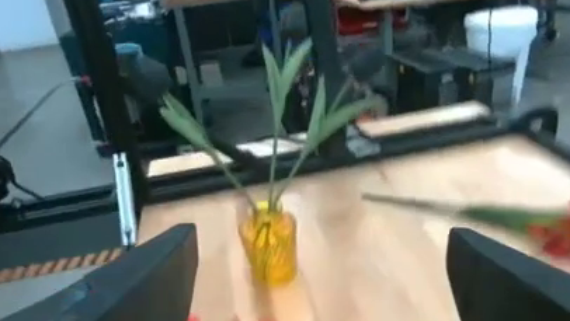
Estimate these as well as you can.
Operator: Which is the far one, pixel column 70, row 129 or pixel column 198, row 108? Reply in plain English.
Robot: Pixel column 70, row 129.
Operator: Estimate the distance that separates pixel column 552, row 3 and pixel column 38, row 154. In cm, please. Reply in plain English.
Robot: That's roughly 425 cm.
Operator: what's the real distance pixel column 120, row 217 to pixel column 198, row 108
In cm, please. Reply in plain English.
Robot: Around 234 cm.
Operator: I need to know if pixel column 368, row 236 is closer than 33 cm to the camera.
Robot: nope
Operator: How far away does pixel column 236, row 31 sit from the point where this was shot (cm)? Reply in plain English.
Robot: I'd say 358 cm.
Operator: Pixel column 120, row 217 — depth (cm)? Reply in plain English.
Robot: About 79 cm.
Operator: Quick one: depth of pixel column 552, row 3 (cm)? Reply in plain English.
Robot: About 379 cm from the camera.
